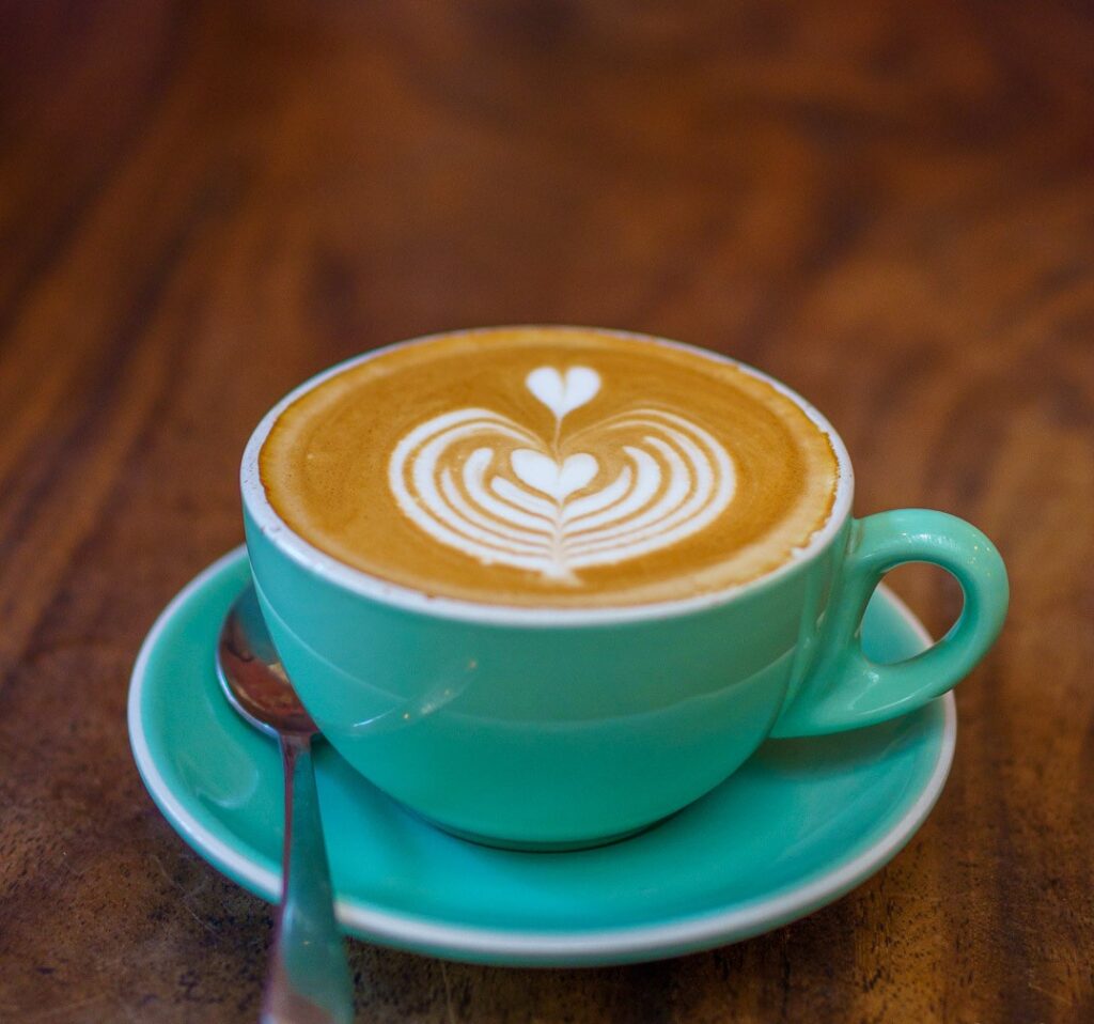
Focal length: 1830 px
Prompt: In this picture, how far from the camera is the ceramic cup at 603,670 (centimetres)?
Response: 30.4 cm

Prompt: Please report the distance between the lens and the coffee drink in cup at 580,573. In centimetres, please.
Response: 31.5 cm

Prompt: What is the distance between the camera and the teal saucer (centimetres)?
Response: 32.8 cm

Prompt: Compute the depth of the point at 1061,771 in camera coordinates. In centimetres, please.
Response: 37.8 cm

Prompt: Estimate how far the ceramic cup at 603,670 lies from the coffee drink in cup at 580,573 in the physical scene. In centimetres, please.
Response: 1.9 cm

Prompt: If I'm looking through this camera, how far away is the point at 682,477 (centimetres)?
Response: 34.5 cm

